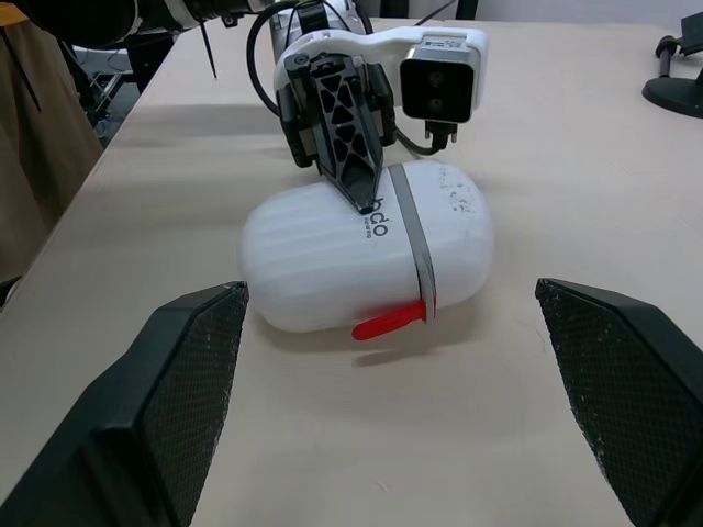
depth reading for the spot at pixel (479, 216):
184 millimetres
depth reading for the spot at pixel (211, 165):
312 millimetres
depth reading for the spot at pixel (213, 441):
80 millimetres
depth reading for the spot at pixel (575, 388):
87 millimetres
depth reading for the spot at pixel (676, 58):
502 millimetres
